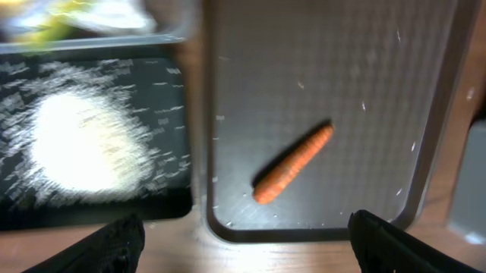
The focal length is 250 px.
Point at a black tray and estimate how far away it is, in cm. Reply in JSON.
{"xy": [351, 63], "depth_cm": 28.8}
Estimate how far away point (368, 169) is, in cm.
33.0
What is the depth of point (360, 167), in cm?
32.7
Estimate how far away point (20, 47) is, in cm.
16.5
